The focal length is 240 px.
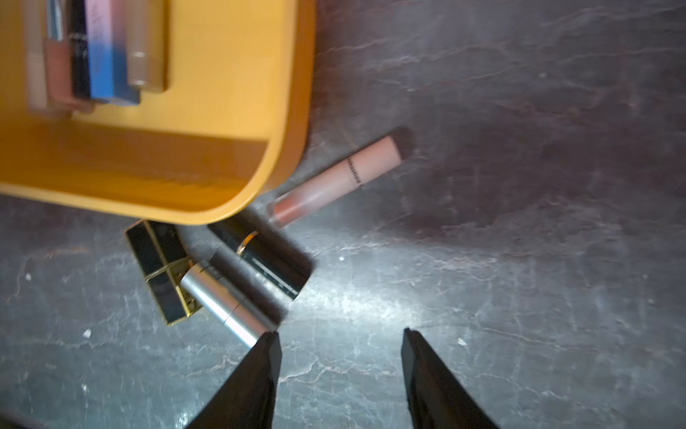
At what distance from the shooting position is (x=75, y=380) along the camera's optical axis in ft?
0.769

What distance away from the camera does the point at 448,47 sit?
0.145m

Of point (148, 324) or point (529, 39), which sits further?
point (148, 324)

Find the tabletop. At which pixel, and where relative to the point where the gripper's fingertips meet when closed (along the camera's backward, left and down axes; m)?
(520, 260), offset (-0.056, -0.114, -0.021)

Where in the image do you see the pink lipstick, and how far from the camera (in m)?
(338, 177), 0.149 m

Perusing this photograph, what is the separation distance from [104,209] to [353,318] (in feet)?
0.521

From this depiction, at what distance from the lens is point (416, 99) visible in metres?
0.152

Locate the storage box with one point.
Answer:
(297, 92)

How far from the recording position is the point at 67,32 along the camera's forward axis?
0.168 metres

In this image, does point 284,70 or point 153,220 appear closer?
point 284,70

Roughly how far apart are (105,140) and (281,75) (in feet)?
0.618

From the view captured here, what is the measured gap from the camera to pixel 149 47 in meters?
0.162

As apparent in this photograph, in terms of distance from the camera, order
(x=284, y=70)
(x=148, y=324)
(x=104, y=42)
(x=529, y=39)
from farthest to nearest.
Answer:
(x=148, y=324) → (x=104, y=42) → (x=529, y=39) → (x=284, y=70)

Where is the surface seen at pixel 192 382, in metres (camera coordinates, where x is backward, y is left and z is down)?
(-0.208, 0.127, 0.140)

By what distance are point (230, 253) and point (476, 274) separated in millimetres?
177

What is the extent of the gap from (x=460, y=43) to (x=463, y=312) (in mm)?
158

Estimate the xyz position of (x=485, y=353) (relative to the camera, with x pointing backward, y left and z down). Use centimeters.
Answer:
(-16.0, -9.9, 8.9)

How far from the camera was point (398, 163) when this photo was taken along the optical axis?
0.144 metres

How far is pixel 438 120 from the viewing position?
15.1 centimetres

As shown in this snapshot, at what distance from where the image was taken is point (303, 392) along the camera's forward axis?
18.9 cm
